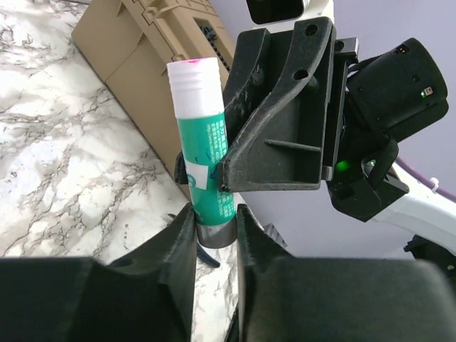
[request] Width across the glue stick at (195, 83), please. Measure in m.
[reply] 0.018 m
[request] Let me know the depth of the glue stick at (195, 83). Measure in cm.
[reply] 10.0 cm
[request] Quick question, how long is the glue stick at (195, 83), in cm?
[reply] 7.8 cm
